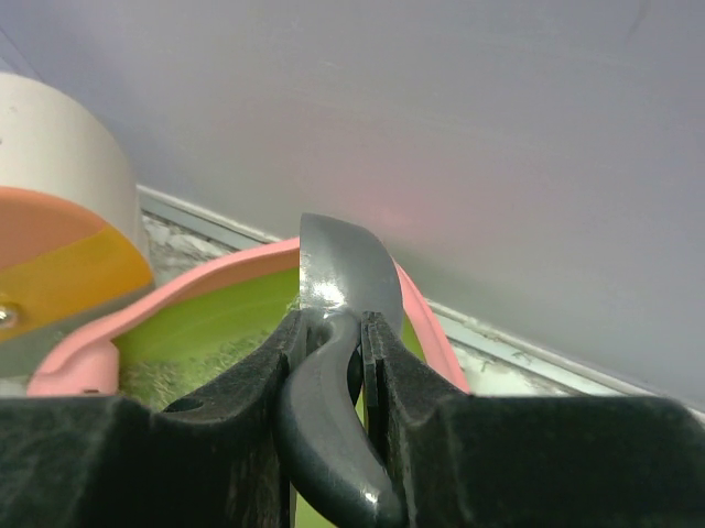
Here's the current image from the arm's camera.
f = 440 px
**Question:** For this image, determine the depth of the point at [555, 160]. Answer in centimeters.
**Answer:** 26.9 centimeters

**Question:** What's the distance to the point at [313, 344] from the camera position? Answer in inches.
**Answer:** 5.2 inches

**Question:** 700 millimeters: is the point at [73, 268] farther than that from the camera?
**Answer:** no

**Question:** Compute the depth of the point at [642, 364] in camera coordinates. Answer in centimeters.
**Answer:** 39.4 centimeters

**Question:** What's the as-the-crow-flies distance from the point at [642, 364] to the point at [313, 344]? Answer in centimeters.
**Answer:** 38.7 centimeters

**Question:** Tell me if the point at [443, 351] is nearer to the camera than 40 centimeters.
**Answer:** yes

